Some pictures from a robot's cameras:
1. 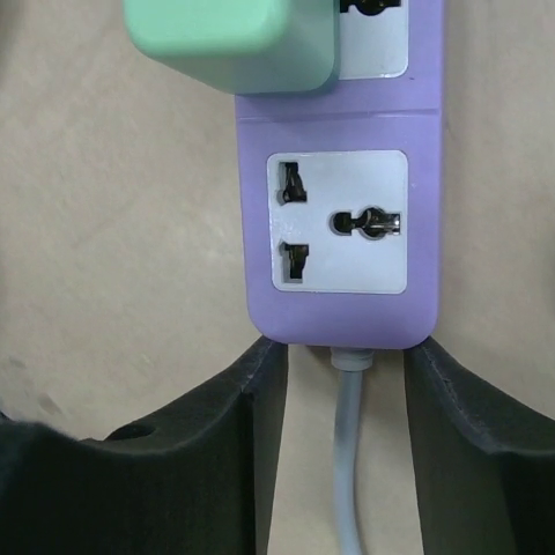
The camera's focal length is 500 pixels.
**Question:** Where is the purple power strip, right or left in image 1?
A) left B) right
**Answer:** B) right

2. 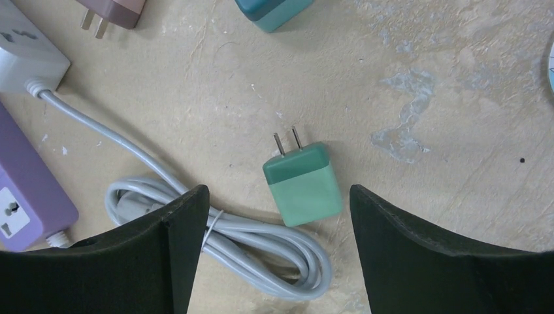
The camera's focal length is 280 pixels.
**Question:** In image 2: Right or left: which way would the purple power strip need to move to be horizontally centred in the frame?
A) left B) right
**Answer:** B) right

